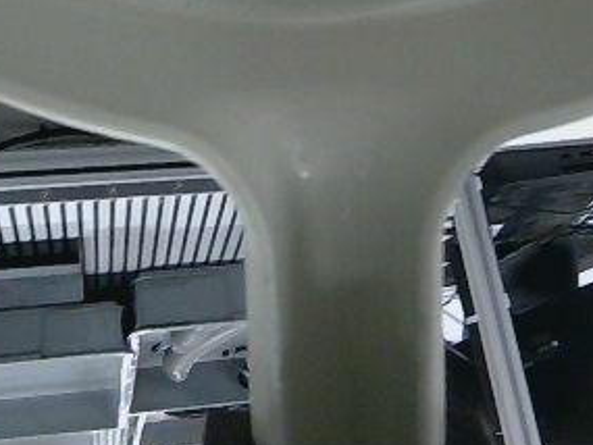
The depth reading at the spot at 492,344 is 1192 mm.
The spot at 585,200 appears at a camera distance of 1517 mm.
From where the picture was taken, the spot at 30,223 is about 1198 mm away.
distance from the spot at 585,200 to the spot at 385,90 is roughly 1416 mm
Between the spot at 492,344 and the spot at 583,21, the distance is 1047 mm.
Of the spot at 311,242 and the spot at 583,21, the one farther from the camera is the spot at 583,21.
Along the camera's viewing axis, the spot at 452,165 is 155 mm out.
